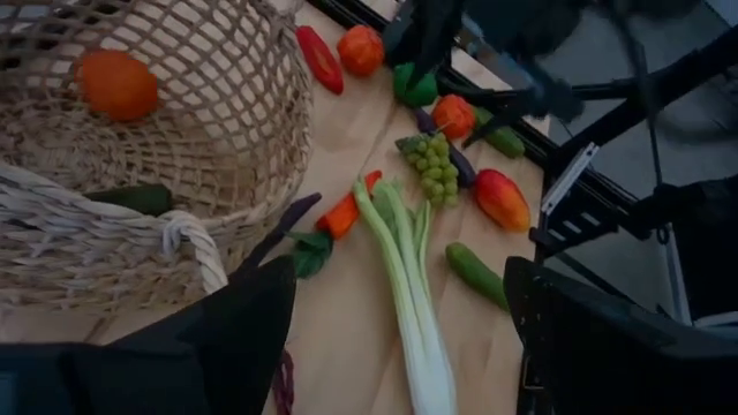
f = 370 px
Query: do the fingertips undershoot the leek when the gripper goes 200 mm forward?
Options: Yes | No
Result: Yes
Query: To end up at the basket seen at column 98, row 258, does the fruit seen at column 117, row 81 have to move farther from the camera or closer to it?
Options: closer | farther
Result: closer
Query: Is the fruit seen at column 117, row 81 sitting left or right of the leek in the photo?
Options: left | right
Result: left
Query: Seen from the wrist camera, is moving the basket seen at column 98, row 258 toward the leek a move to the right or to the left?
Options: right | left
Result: right
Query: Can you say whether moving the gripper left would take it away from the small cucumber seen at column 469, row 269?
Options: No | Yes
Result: Yes
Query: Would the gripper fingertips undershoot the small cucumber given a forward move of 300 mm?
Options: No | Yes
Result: Yes
